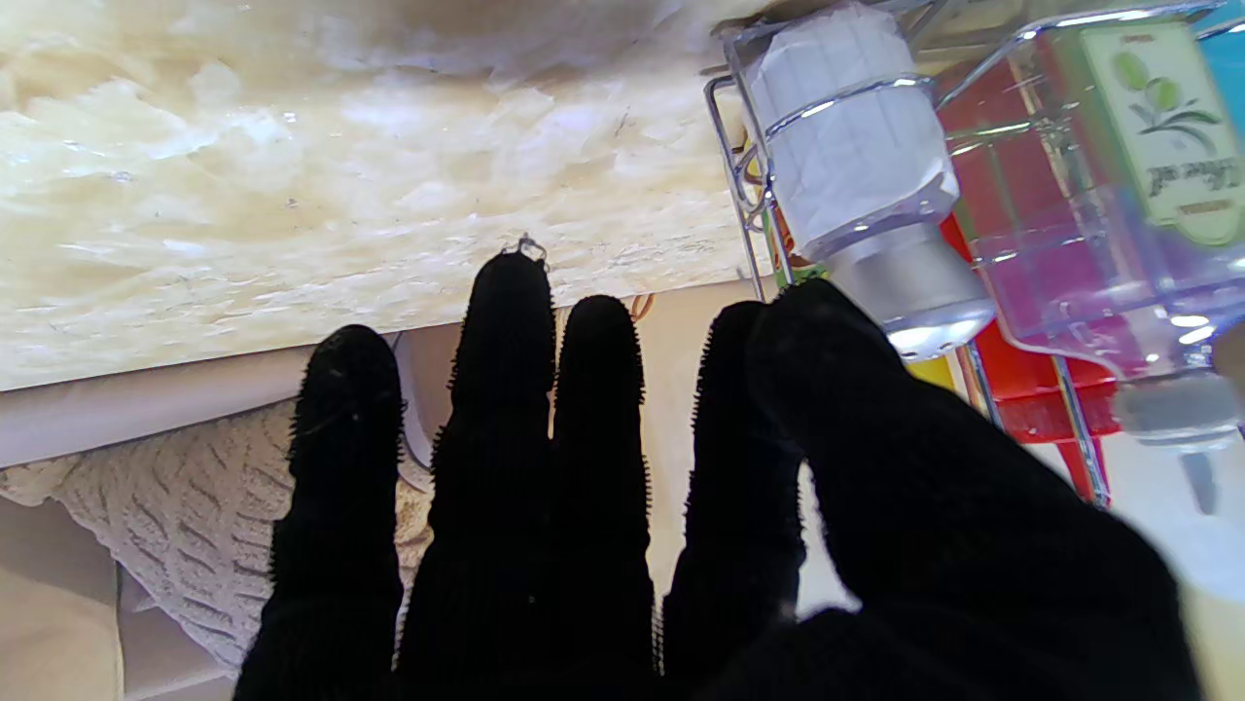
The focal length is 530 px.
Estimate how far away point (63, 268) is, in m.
0.197
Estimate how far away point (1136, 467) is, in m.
0.509
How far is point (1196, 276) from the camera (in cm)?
11.1
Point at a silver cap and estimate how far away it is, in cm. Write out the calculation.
Position in the image: (901, 274)
Opposite edges: (870, 235), (960, 345)
Size in pixels = sqrt((960 - 870)^2 + (345 - 235)^2) = 142 px
Physical size: about 3.4 cm
Distance from the camera = focal length * physical size / size in pixels = 530 * 3.4 / 142 = 12.7 cm
